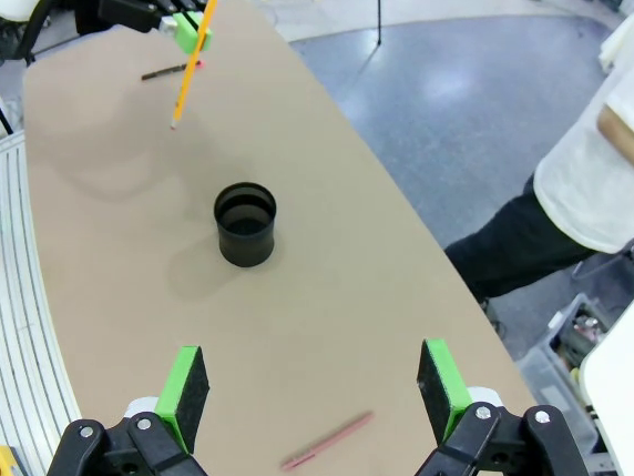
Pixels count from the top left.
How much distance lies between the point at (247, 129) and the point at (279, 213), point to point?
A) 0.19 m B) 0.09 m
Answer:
A) 0.19 m
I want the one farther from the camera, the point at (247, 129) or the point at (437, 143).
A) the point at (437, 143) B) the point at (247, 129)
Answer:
A) the point at (437, 143)
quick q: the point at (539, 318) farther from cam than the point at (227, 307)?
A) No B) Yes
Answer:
B) Yes
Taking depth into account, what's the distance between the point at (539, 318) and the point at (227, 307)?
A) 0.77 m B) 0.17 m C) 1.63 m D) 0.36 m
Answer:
C) 1.63 m
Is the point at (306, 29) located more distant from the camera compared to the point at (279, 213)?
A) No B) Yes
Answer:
B) Yes
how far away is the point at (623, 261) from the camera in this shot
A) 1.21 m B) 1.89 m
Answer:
B) 1.89 m
